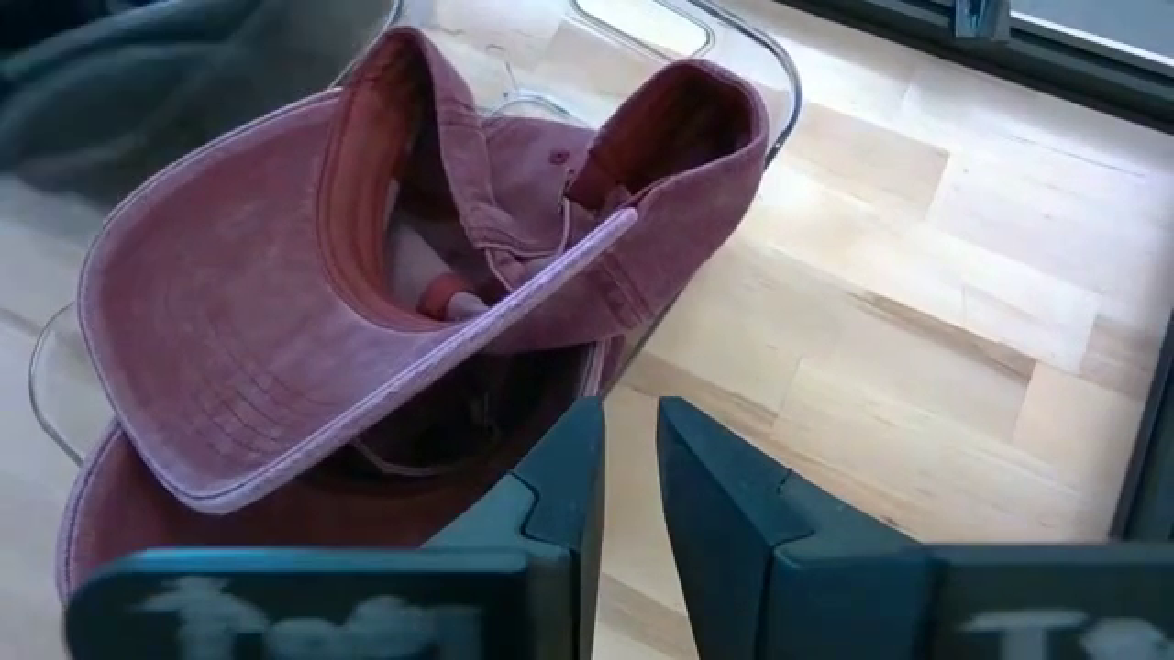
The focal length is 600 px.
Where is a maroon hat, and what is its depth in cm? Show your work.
Position in the image: (270, 356)
Endpoints: (74, 490), (737, 81)
Span in the image = sqrt((737 - 74)^2 + (490 - 81)^2) = 779 px
Real span ≈ 23.0 cm
Distance = focal length * real span / span in the image = 600 * 23.0 / 779 = 17.7 cm
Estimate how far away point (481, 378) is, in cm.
24.4
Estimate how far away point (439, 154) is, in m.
0.262
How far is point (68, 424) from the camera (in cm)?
31.0
